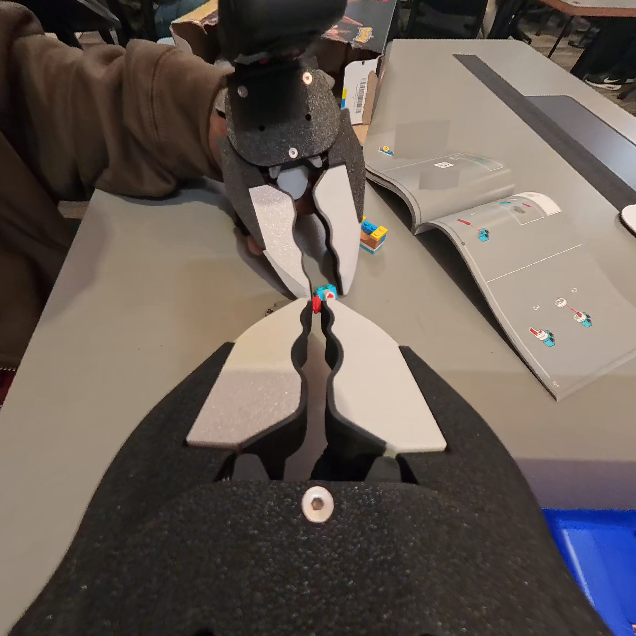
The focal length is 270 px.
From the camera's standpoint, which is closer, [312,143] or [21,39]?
[312,143]

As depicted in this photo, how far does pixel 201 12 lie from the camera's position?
13.75 inches

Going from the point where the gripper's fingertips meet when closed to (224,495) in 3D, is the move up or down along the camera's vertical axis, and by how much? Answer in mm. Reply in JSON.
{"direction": "down", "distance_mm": 42}

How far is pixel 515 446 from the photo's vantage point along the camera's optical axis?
172mm

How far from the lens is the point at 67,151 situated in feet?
0.792

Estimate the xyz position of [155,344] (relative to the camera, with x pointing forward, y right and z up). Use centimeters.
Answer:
(19.7, -12.0, -1.9)

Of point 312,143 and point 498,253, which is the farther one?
point 498,253

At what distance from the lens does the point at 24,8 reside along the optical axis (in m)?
0.218

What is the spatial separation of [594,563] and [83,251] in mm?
376

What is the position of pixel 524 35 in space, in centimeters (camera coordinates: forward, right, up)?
(290.9, 225.2, 308.2)

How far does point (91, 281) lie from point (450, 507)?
282mm

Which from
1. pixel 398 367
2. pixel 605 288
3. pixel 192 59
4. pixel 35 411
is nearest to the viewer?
pixel 398 367

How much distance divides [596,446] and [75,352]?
361mm

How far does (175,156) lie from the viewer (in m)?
0.244

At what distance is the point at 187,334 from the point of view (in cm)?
20.2

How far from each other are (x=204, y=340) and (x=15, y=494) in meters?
0.127

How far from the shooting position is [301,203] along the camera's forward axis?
213 millimetres

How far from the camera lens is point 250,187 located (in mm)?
177

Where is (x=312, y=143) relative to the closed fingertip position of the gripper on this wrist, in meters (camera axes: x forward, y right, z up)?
(0.028, -0.003, 0.105)

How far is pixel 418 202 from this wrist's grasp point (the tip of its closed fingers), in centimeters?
18.0

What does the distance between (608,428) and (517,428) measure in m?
0.063

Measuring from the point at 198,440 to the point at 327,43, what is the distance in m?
0.459

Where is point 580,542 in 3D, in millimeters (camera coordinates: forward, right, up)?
(106, 104, -89)

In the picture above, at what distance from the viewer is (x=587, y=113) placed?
1.381 ft

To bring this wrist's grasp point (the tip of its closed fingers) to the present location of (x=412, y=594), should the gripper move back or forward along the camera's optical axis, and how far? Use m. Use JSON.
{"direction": "back", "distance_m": 0.104}

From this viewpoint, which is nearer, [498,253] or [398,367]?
[398,367]

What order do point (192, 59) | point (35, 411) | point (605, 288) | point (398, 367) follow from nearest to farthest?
point (398, 367), point (35, 411), point (192, 59), point (605, 288)
